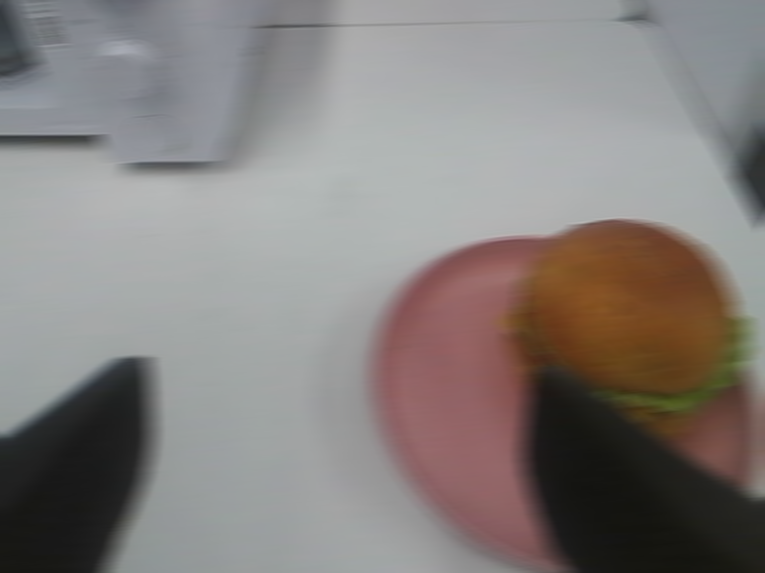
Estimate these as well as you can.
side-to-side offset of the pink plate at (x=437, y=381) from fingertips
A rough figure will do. 60 millimetres right
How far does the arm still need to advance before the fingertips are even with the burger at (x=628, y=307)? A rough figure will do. 170 millimetres
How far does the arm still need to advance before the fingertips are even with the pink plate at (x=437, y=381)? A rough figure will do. 234 millimetres
